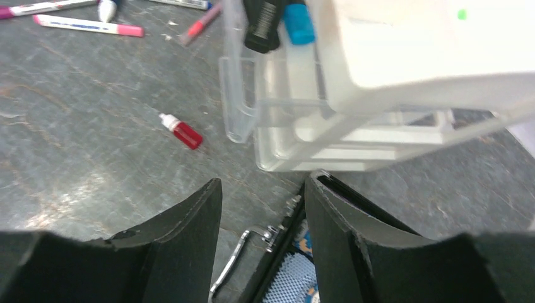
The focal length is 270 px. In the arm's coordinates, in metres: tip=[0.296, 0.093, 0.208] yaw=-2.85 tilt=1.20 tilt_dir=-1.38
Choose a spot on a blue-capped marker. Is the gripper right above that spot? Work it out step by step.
Blue-capped marker: at (296, 17)
Spot straight below the gripper: (224, 211)
Error right in the picture ≈ 0.040 m
Error up in the picture ≈ 0.156 m
Picture right, in the arm's axes = (cos(yaw), sin(yaw)) = (cos(-2.85), sin(-2.85)) = (-0.958, -0.287)
Picture up, in the arm's axes = (-sin(yaw), cos(yaw)) = (0.287, -0.958)
Move = error right × picture right + error up × picture up = 0.040 × (-0.958, -0.287) + 0.156 × (0.287, -0.958) = (0.006, -0.161) m
Goal = tip + move = (0.296, 0.093) + (0.006, -0.161) = (0.302, -0.068) m
Length of the move = √(0.006² + (-0.161)²) = 0.161 m
Lined up (within 0.02 m)? 0.161 ≥ 0.02, so no
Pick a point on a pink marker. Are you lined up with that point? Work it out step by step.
Pink marker: at (188, 36)
Spot straight below the gripper: (224, 211)
Error right in the picture ≈ -0.061 m
Error up in the picture ≈ 0.242 m
Picture right, in the arm's axes = (cos(yaw), sin(yaw)) = (cos(-2.85), sin(-2.85)) = (-0.958, -0.287)
Picture up, in the arm's axes = (-sin(yaw), cos(yaw)) = (0.287, -0.958)
Move = error right × picture right + error up × picture up = -0.061 × (-0.958, -0.287) + 0.242 × (0.287, -0.958) = (0.128, -0.214) m
Goal = tip + move = (0.296, 0.093) + (0.128, -0.214) = (0.424, -0.121) m
Length of the move = √(0.128² + (-0.214)²) = 0.249 m
Lined up (within 0.02 m)? 0.249 ≥ 0.02, so no
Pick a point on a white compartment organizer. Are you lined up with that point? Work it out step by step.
White compartment organizer: at (411, 80)
Spot straight below the gripper: (224, 211)
Error right in the picture ≈ 0.069 m
Error up in the picture ≈ 0.048 m
Picture right, in the arm's axes = (cos(yaw), sin(yaw)) = (cos(-2.85), sin(-2.85)) = (-0.958, -0.287)
Picture up, in the arm's axes = (-sin(yaw), cos(yaw)) = (0.287, -0.958)
Move = error right × picture right + error up × picture up = 0.069 × (-0.958, -0.287) + 0.048 × (0.287, -0.958) = (-0.052, -0.066) m
Goal = tip + move = (0.296, 0.093) + (-0.052, -0.066) = (0.244, 0.027) m
Length of the move = √((-0.052)² + (-0.066)²) = 0.084 m
Lined up (within 0.02 m)? 0.084 ≥ 0.02, so no
